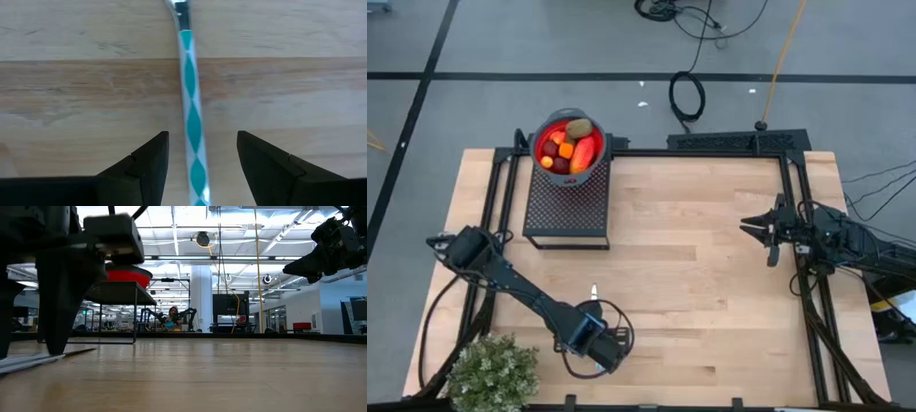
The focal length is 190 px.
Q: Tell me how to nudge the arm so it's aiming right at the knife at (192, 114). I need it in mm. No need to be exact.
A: 6 left, 12 up
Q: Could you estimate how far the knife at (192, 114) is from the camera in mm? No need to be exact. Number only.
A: 111
